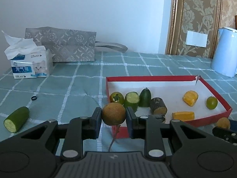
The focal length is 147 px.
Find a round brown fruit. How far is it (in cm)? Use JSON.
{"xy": [114, 114], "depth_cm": 13.2}
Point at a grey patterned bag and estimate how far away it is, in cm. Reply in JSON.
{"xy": [68, 47], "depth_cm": 54.7}
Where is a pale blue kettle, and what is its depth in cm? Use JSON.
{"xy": [230, 54], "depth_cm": 53.8}
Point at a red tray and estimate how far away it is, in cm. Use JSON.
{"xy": [200, 105], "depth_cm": 35.3}
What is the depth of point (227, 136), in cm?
16.2
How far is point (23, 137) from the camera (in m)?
0.07
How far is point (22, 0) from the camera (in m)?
0.69
